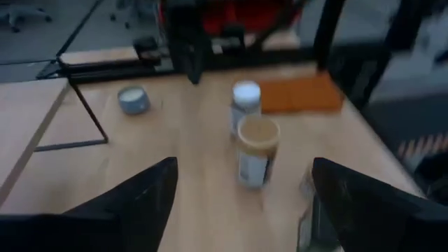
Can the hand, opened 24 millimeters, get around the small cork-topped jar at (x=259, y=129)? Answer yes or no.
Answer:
no
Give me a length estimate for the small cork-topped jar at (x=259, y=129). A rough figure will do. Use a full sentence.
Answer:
The span of the small cork-topped jar at (x=259, y=129) along its longest direction is 113 millimeters.
